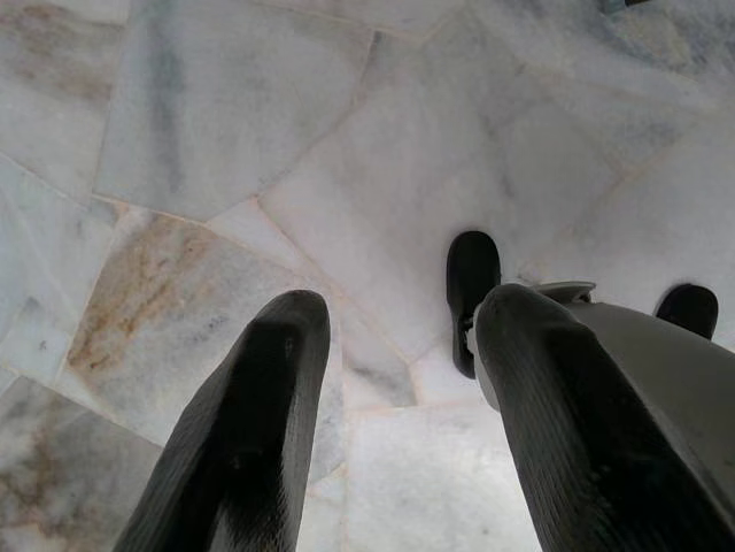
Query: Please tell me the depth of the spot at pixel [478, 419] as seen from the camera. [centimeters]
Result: 66.7cm
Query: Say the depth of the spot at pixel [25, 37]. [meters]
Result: 0.682m
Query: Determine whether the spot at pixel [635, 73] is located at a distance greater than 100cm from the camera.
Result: No
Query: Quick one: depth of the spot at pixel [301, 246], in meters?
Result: 0.668m
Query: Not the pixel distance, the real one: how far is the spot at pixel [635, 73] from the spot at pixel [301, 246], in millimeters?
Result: 508mm
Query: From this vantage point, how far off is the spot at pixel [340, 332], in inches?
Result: 26.5in
